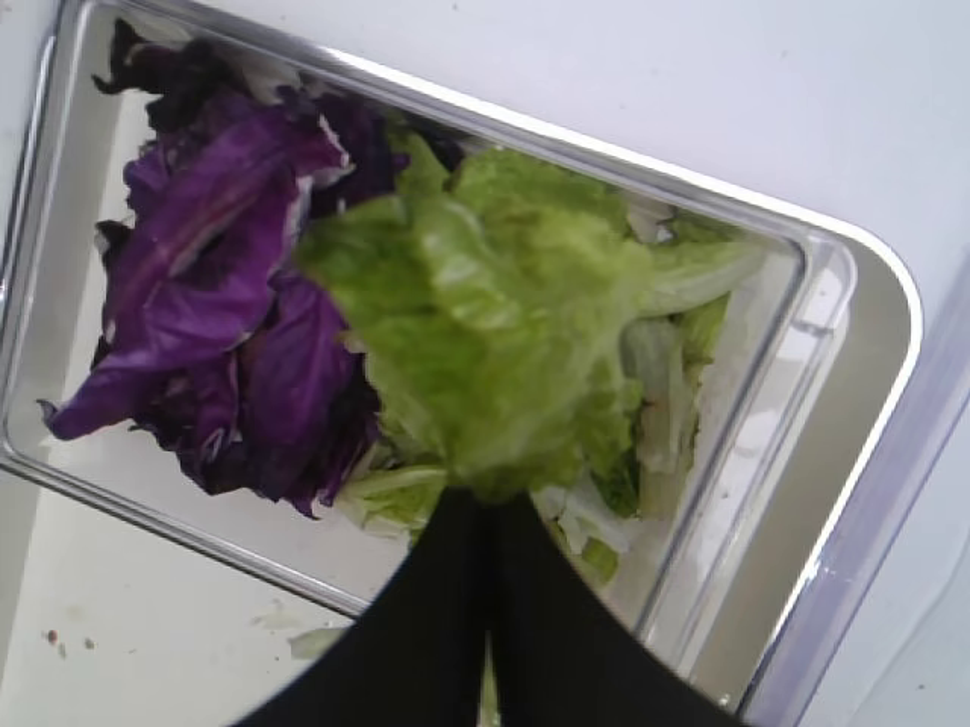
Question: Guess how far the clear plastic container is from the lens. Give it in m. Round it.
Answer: Roughly 0.17 m.

